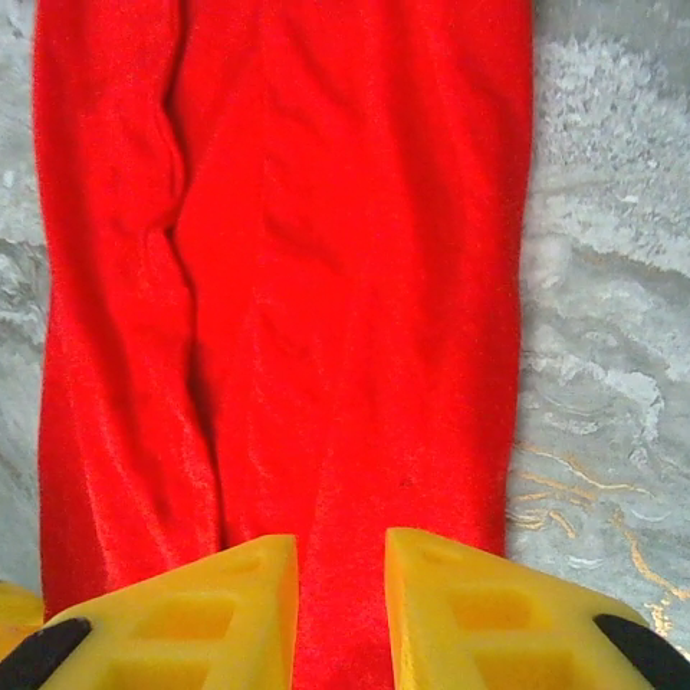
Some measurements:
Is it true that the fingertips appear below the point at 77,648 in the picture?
No
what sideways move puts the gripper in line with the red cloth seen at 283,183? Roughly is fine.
2 cm left
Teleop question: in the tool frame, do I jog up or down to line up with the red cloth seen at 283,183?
Up
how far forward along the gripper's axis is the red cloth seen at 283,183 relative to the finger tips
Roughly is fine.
About 13 cm
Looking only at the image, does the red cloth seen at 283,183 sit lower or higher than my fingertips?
Higher
